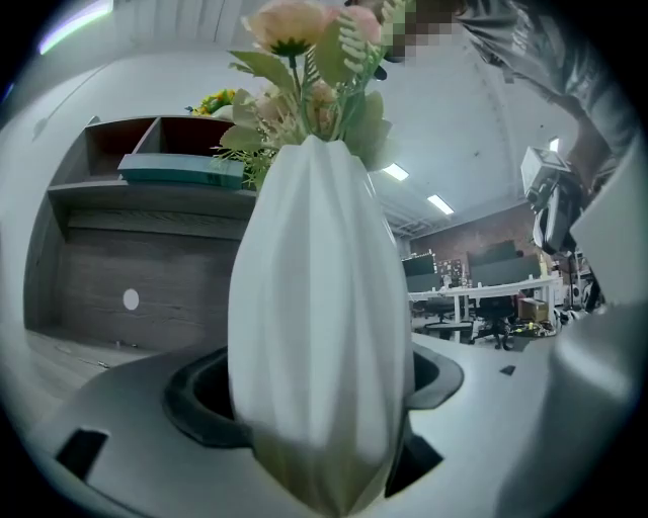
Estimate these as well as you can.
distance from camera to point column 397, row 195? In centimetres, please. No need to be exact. Approx. 279 centimetres.
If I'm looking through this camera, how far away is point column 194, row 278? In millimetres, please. Approx. 263 millimetres.
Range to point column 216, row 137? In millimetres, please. Approx. 276 millimetres.
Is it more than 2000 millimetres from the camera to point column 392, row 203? Yep.
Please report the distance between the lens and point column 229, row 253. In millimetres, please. Approx. 309 millimetres.
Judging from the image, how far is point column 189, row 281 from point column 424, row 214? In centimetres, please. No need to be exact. Approx. 443 centimetres.
